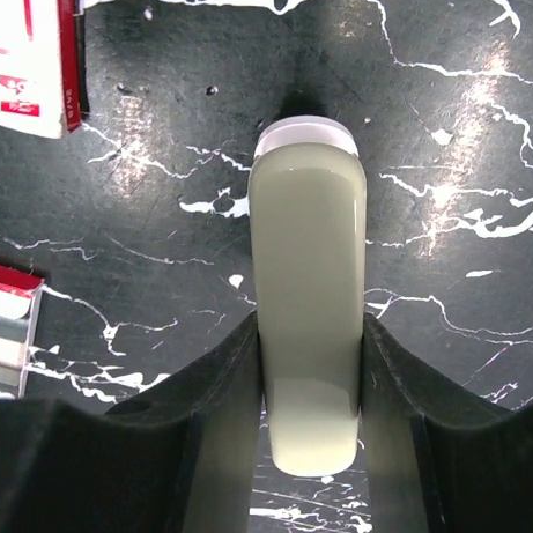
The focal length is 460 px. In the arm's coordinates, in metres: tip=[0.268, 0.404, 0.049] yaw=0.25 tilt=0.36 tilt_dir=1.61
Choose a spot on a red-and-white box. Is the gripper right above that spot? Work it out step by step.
Red-and-white box: at (9, 49)
Spot straight below the gripper: (311, 320)
Offset right in the image ~ -0.078 m
Offset up in the image ~ 0.081 m
Image right, in the arm's axes = (cos(yaw), sin(yaw)) = (cos(0.25), sin(0.25)) = (0.969, 0.247)
Image up, in the arm's axes = (-sin(yaw), cos(yaw)) = (-0.247, 0.969)
Move = offset right * image right + offset up * image up = -0.078 * (0.969, 0.247) + 0.081 * (-0.247, 0.969) = (-0.096, 0.059) m
Target = tip + move = (0.268, 0.404) + (-0.096, 0.059) = (0.172, 0.463) m
Distance to move = sqrt((-0.096)**2 + 0.059**2) = 0.113 m
Lined up (within 0.02 m)? 0.113 >= 0.02, so no
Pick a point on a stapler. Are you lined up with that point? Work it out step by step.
Stapler: at (304, 325)
Spot straight below the gripper: (311, 320)
Offset right in the image ~ -0.004 m
Offset up in the image ~ 0.017 m
Image right, in the arm's axes = (cos(yaw), sin(yaw)) = (cos(0.25), sin(0.25)) = (0.969, 0.247)
Image up, in the arm's axes = (-sin(yaw), cos(yaw)) = (-0.247, 0.969)
Move = offset right * image right + offset up * image up = -0.004 * (0.969, 0.247) + 0.017 * (-0.247, 0.969) = (-0.008, 0.015) m
Target = tip + move = (0.268, 0.404) + (-0.008, 0.015) = (0.260, 0.419) m
Distance to move = sqrt((-0.008)**2 + 0.015**2) = 0.017 m
Lined up (within 0.02 m)? 0.017 < 0.02, so yes
